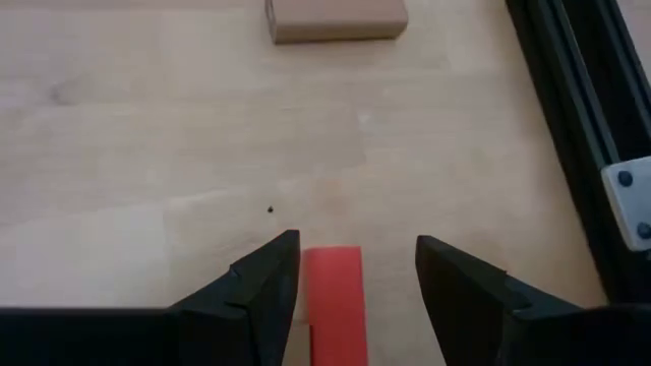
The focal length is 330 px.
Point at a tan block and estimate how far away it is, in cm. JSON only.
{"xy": [336, 16], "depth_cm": 18.0}
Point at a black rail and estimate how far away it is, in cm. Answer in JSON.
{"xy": [570, 112], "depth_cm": 20.5}
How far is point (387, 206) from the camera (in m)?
0.17
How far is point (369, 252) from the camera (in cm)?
16.5
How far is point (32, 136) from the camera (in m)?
0.14
